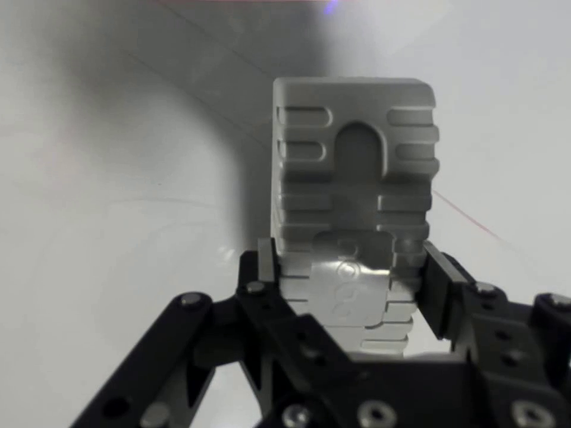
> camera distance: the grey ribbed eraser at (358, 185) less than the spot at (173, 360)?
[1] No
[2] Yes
[1] No
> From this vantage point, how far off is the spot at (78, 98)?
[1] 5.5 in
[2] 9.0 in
[2] 9.0 in
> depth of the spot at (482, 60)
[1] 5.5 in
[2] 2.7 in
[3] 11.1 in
[3] 11.1 in
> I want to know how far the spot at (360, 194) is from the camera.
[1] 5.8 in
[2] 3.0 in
[1] 5.8 in
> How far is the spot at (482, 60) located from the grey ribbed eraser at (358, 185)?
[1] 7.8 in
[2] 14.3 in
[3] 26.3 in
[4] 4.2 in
[1] 7.8 in
